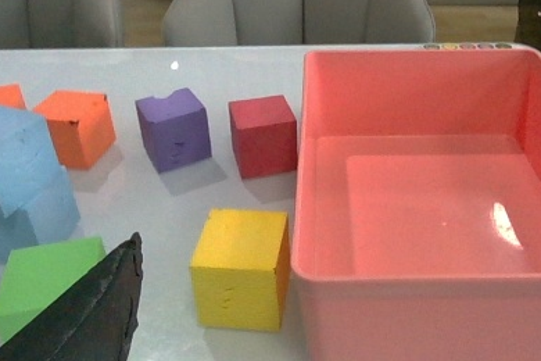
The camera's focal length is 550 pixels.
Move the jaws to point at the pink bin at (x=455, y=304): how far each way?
7.9 cm right, 17.9 cm down.
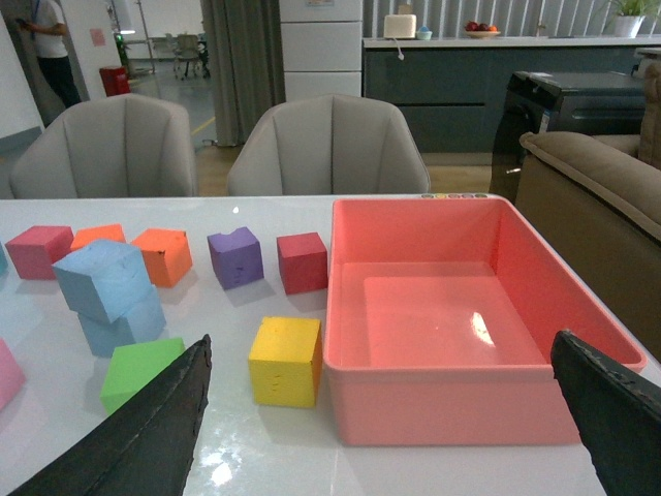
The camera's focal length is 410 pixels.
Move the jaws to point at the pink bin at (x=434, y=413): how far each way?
7.6 cm right, 21.3 cm down.
